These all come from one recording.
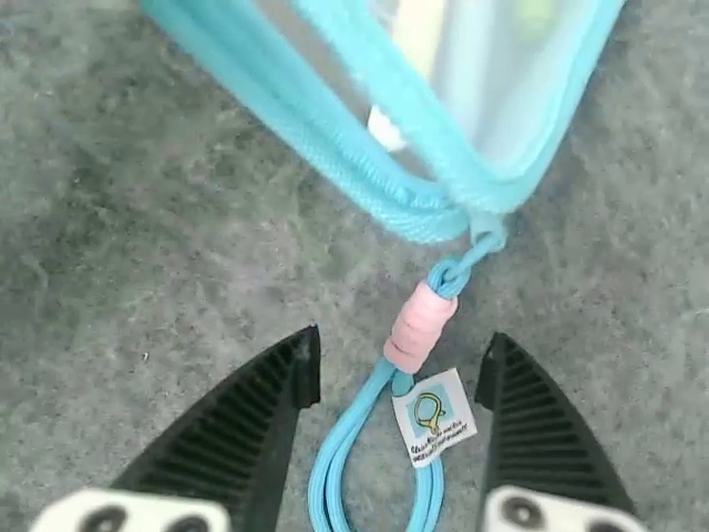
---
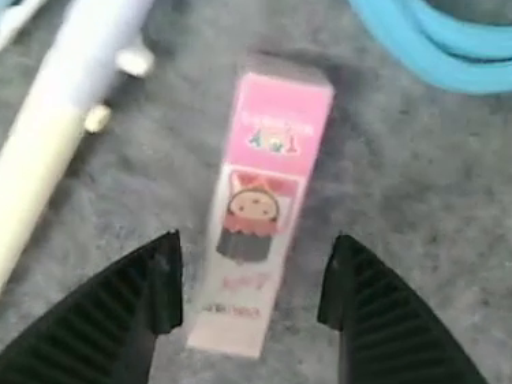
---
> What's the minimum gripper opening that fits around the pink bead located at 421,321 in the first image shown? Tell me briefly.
0.015 m, roughly.
